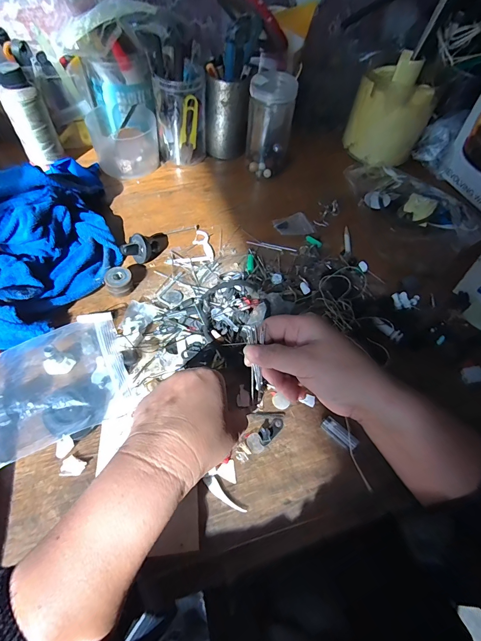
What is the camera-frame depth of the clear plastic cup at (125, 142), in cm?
49.9
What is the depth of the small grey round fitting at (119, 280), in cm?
37.1
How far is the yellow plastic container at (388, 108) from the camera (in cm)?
53.7
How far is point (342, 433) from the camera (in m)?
0.286
